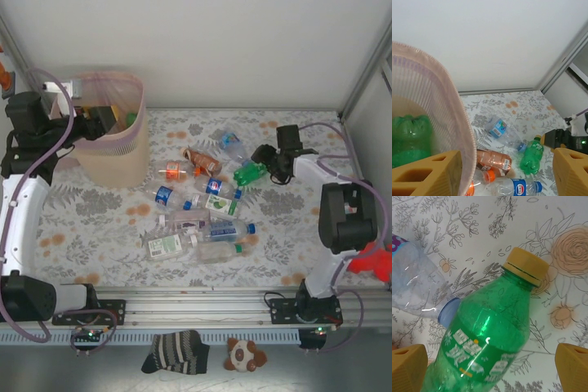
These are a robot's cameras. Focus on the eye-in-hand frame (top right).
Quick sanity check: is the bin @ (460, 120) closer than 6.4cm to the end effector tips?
no
